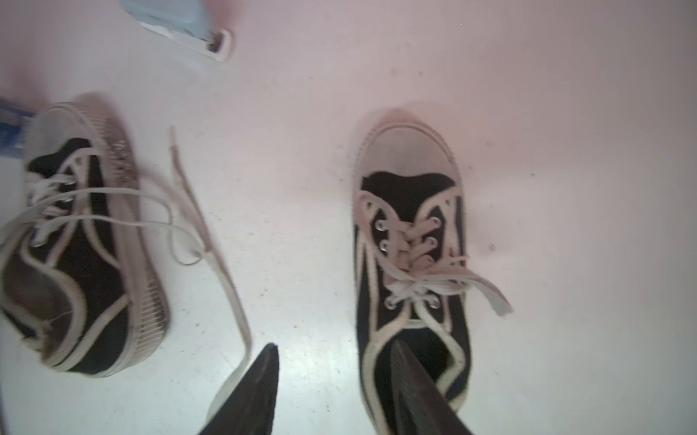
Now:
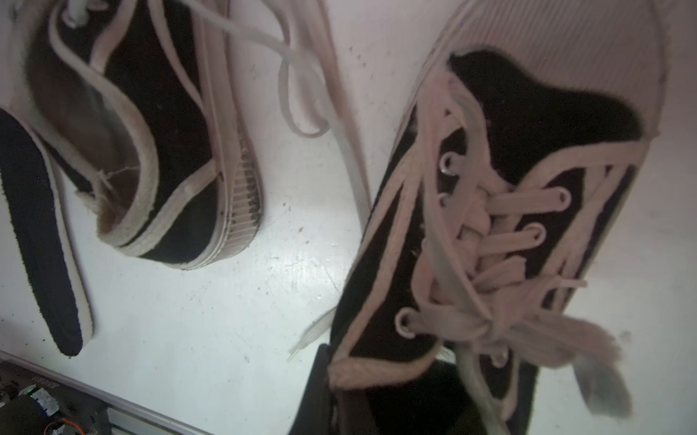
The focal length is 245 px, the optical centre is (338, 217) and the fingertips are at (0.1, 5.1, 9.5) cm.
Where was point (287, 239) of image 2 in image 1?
[188, 334]
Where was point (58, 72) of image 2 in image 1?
[22, 269]
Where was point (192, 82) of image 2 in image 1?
[111, 254]
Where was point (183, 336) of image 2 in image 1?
out of view
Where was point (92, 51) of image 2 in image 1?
[47, 256]
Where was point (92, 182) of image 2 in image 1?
[37, 328]
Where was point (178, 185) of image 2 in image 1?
[98, 316]
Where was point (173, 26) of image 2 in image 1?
[99, 230]
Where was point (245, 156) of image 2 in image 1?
[152, 284]
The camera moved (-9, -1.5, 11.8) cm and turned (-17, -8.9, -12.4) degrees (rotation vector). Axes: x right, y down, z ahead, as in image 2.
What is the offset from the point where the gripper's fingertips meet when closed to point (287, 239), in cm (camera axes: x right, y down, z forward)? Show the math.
In image 1: (188, 334)
Lens distortion: small
With the camera's turn undone = (188, 334) rotated by (17, 8.9, 12.4) degrees = (233, 223)
Shift in x = 233 − 287 = -54 px
Pixels from centre = 233 − 338 = -105 px
Depth = (focal length × move right − pixels from centre × move ahead) / shift = (245 × (-9) − (-105) × 11.8) / (-54) = (-2205 − (-1239)) / (-54) = -966 / (-54) = 17.9 cm
Right of the camera = (x − centre x) × depth / focal length = (287 − 338) × 17.9 / 245 = -3.7 cm
Down from the camera = (y − centre y) × depth / focal length = (239 − 217) × 17.9 / 245 = 1.6 cm
Offset = (right, down, depth) − fingertips = (-3.7, 1.6, 17.9) − (0.1, 5.1, 9.5) = (-3.8, -3.5, 8.4) cm
Between the fingers? no
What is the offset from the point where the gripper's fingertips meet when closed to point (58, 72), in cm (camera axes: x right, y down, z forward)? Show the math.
In image 1: (22, 269)
Lens distortion: small, but non-square pixels can throw off triangulation
Depth ≈ 11.3 cm
Right of the camera ≈ -13.0 cm
Down from the camera ≈ -6.3 cm
Offset = (right, down, depth) − fingertips = (-13.0, -6.3, 11.3) − (0.1, 5.1, 9.5) = (-13.1, -11.4, 1.8) cm
Between the fingers? no
